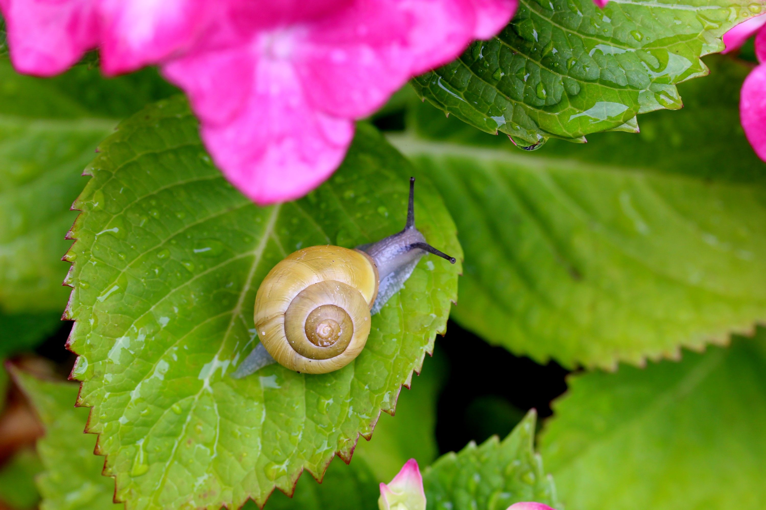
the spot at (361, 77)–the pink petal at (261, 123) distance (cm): 1.6
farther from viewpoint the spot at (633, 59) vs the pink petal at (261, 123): spot at (633, 59)
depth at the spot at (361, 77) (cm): 11.8
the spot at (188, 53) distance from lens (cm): 11.1
